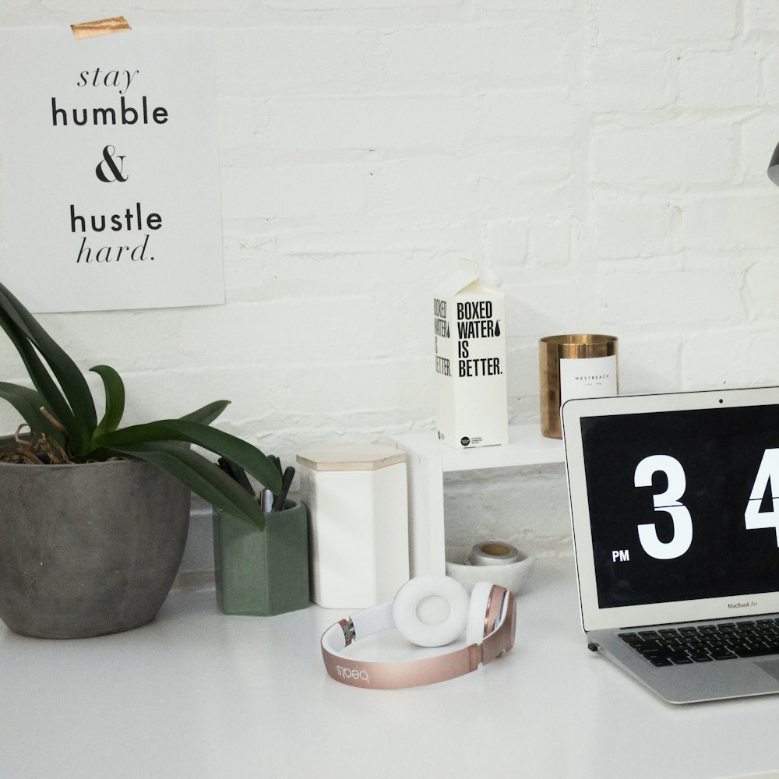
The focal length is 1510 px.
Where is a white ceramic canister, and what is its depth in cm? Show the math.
Location: (356, 524)
Opposite edges: (353, 446), (359, 607)
Span in the image = sqrt((359 - 353)**2 + (607 - 446)**2) = 161 px
Real span ~ 16.2 cm
Depth = focal length * real span / span in the image = 1510 * 16.2 / 161 = 151.9 cm
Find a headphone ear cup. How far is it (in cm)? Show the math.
Location: (431, 610)
Opposite edges: (393, 618), (469, 601)
Span in the image = sqrt((469 - 393)**2 + (618 - 601)**2) = 78 px
Real span ~ 7.3 cm
Depth = focal length * real span / span in the image = 1510 * 7.3 / 78 = 141.3 cm
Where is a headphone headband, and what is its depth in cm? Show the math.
Location: (423, 666)
Opposite edges: (325, 661), (513, 633)
Span in the image = sqrt((513 - 325)**2 + (661 - 633)**2) = 190 px
Real span ~ 17.0 cm
Depth = focal length * real span / span in the image = 1510 * 17.0 / 190 = 135.1 cm
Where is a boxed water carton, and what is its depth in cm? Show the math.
Location: (470, 360)
Opposite edges: (466, 260), (474, 445)
Span in the image = sqrt((474 - 466)**2 + (445 - 260)**2) = 185 px
Real span ~ 18.9 cm
Depth = focal length * real span / span in the image = 1510 * 18.9 / 185 = 154.3 cm
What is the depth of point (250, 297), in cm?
161.2
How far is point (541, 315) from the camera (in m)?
1.683
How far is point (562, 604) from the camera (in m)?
1.536
